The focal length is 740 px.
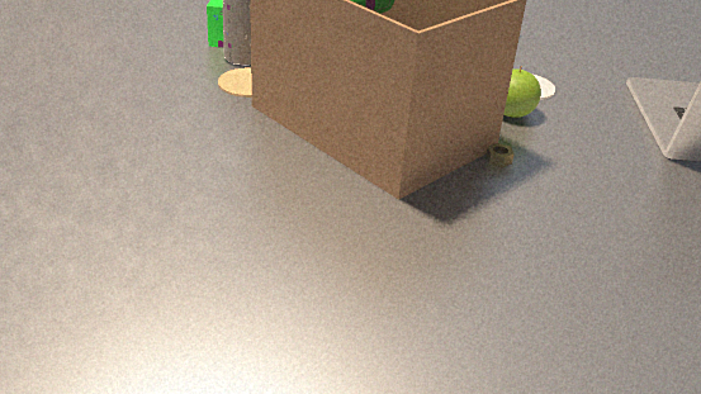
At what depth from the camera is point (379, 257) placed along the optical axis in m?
0.826

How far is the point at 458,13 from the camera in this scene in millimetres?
993

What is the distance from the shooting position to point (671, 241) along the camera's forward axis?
885mm

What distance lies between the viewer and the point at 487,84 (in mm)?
939

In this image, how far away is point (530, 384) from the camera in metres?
0.691

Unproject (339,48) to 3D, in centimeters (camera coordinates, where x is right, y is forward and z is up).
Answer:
(-1.4, 89.8, 18.1)

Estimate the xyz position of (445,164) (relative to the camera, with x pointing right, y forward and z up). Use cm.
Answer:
(12.3, 95.9, 4.3)

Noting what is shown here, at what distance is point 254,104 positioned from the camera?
3.557ft

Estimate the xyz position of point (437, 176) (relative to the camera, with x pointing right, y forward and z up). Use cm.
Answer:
(11.3, 96.0, 2.7)

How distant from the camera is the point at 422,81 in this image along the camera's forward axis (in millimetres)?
839

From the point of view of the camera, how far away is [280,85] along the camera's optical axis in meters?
1.017

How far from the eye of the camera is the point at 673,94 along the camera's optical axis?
118.6cm
